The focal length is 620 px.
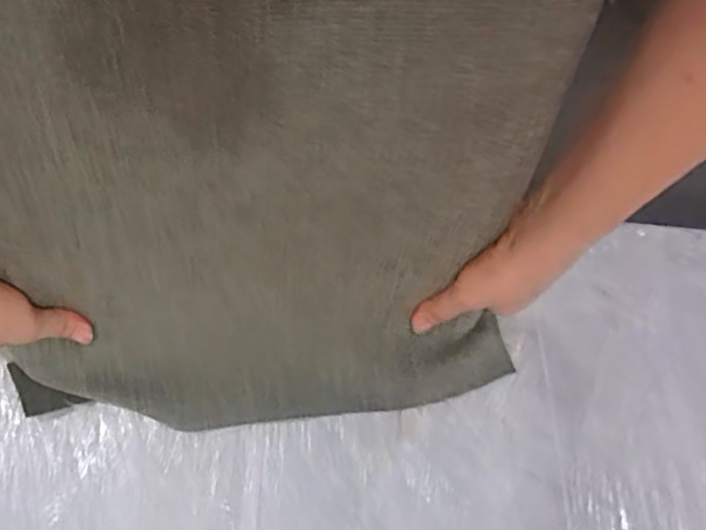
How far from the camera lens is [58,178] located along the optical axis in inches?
14.78

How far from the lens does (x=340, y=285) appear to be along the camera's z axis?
51.6 centimetres

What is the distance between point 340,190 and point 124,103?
15.7 cm

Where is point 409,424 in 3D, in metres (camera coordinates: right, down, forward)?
(0.045, 0.142, 0.578)

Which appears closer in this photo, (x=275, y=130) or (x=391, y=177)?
(x=275, y=130)

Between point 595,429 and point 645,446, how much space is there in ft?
0.13

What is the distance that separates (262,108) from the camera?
372 millimetres

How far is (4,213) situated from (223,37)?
193 millimetres

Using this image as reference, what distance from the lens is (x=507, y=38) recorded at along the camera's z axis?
380mm

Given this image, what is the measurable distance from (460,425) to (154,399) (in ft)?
0.90

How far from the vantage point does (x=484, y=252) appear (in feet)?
1.70

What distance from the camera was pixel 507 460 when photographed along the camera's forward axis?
58.1 centimetres

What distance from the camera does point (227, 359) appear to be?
543mm

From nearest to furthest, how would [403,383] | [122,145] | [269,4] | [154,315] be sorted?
[269,4] → [122,145] → [154,315] → [403,383]

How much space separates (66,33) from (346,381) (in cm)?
37.6

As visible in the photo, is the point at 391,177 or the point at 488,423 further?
the point at 488,423

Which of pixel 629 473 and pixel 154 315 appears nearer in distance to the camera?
pixel 154 315

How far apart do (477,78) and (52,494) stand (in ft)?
1.53

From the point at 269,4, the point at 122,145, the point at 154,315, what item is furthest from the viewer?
the point at 154,315

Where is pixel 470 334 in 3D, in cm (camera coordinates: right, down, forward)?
(10.0, 6.3, 60.4)

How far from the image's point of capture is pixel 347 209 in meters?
0.45

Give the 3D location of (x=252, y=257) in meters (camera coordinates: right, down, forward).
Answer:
(-0.079, -0.006, 0.469)

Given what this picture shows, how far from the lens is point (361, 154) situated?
1.366ft
